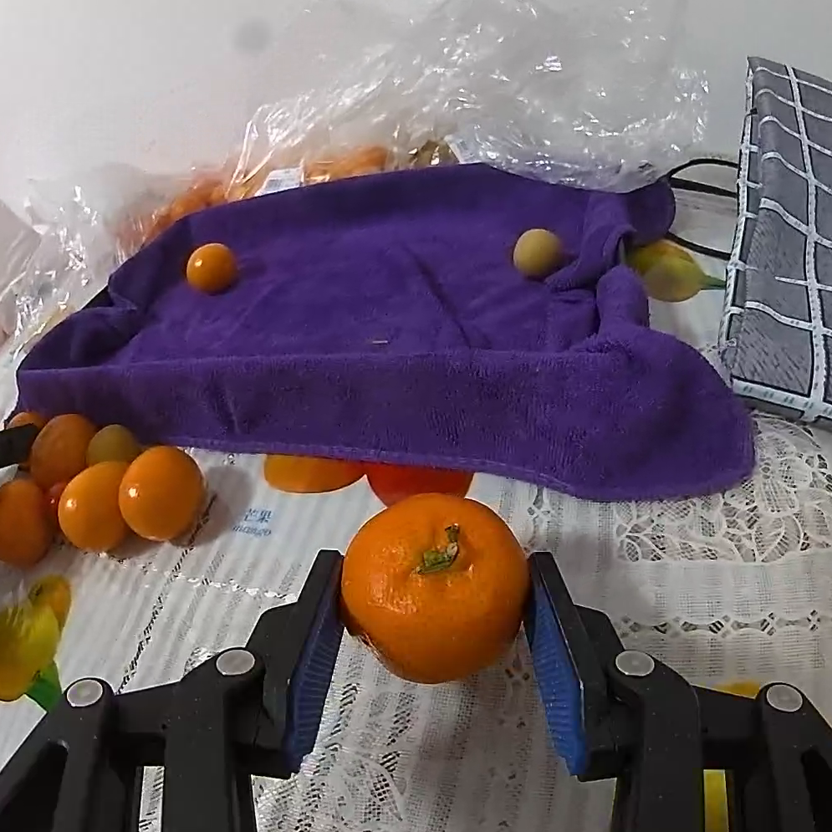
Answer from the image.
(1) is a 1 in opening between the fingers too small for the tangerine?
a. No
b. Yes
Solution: b. Yes
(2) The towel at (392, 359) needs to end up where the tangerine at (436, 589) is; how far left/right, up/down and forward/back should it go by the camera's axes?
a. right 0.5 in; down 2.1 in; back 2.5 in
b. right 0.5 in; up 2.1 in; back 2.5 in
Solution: a. right 0.5 in; down 2.1 in; back 2.5 in
